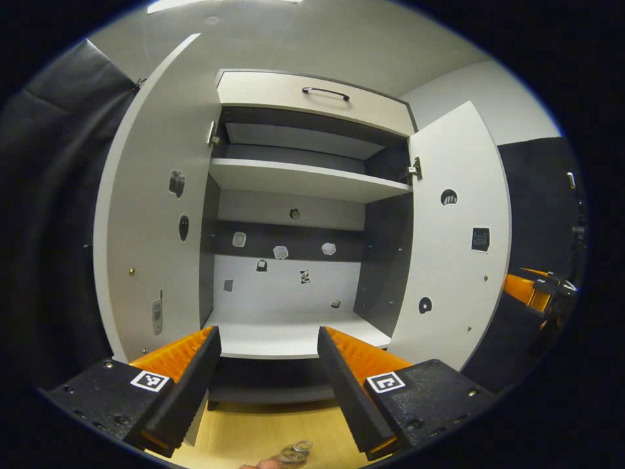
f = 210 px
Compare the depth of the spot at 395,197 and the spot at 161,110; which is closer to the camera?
spot at 161,110
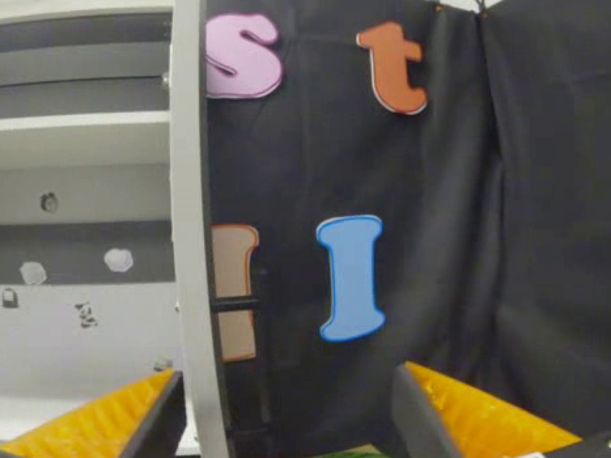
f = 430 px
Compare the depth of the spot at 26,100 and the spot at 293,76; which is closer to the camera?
spot at 26,100
